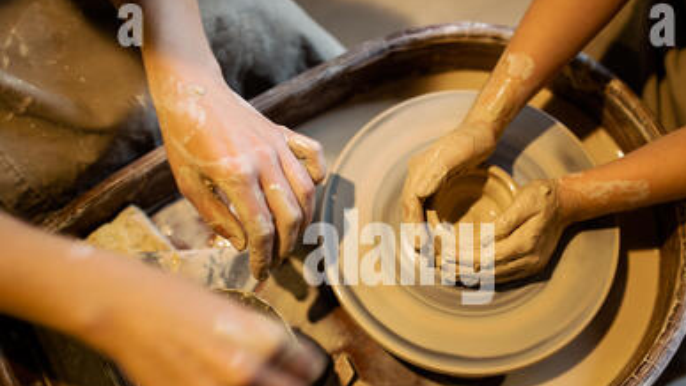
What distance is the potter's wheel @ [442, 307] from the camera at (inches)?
23.5
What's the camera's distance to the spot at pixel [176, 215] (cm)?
65.1
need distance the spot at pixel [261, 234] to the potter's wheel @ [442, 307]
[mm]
192
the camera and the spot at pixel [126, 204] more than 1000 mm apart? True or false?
false
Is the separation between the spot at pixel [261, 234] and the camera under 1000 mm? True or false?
true
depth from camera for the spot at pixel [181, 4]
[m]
0.575
